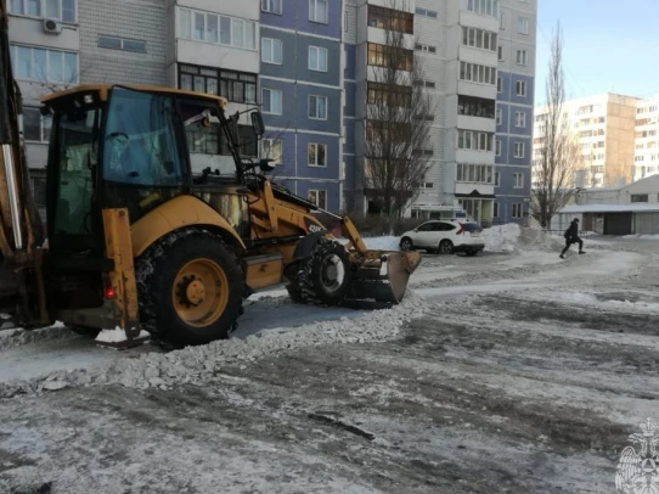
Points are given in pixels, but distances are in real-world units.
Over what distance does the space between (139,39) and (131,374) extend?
1082 inches

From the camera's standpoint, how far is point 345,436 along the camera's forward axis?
4.23m

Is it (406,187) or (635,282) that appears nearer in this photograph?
(635,282)

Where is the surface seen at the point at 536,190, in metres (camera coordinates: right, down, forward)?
(15.10, -4.12, 42.69)

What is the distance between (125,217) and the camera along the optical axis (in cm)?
574

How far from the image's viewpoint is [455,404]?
4.95m

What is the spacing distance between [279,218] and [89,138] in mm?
3068

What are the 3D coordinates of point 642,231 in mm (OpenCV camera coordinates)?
(29756, -1443, 55504)

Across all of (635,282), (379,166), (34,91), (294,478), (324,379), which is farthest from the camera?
(379,166)

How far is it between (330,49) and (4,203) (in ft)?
108

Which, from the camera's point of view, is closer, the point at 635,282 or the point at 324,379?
the point at 324,379

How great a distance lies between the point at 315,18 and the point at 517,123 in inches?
960

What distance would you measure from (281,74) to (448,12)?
59.3 ft

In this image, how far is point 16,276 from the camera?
5.87 metres

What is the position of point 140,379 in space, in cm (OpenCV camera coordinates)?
(-174, 121, 541)

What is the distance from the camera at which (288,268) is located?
8.82 m

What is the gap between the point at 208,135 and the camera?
23.7ft

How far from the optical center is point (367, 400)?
502 cm

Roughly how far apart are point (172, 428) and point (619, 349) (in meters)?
5.49

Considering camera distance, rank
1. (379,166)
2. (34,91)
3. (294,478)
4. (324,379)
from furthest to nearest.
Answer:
(379,166) > (34,91) > (324,379) > (294,478)

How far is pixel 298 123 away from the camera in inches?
1392

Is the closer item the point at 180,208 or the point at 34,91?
the point at 180,208

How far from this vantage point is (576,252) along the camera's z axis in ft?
89.7
